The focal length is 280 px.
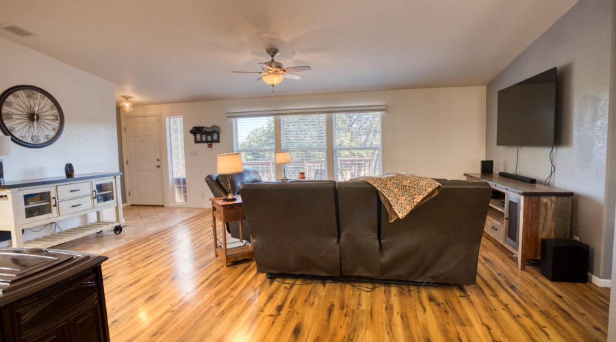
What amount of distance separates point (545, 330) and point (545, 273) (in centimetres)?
91

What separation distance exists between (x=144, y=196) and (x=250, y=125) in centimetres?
288

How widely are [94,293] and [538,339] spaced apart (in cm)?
230

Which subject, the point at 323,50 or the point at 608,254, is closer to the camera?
the point at 608,254

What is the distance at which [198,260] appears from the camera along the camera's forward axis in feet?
9.77

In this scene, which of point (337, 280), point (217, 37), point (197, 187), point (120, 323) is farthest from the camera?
point (197, 187)

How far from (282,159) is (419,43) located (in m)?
2.53

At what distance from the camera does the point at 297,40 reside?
310 centimetres

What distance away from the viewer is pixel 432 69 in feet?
13.4

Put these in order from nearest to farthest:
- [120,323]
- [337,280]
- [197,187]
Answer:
[120,323] < [337,280] < [197,187]

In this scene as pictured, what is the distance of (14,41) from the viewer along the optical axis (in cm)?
324

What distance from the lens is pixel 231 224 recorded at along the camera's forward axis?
3.46m

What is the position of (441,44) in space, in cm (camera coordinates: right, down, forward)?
(154, -147, 326)

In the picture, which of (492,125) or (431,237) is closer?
(431,237)

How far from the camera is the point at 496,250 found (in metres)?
3.13

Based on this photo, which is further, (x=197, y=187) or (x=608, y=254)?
(x=197, y=187)

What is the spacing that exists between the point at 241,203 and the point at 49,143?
305 centimetres

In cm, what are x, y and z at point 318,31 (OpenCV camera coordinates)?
(11, -145, 291)

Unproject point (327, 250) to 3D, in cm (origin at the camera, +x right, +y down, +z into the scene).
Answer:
(16, 65, 229)

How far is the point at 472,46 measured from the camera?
334 cm

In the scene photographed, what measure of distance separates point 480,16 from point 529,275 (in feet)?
7.92

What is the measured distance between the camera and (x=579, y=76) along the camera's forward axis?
2.49 m

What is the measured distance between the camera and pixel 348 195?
6.91 ft
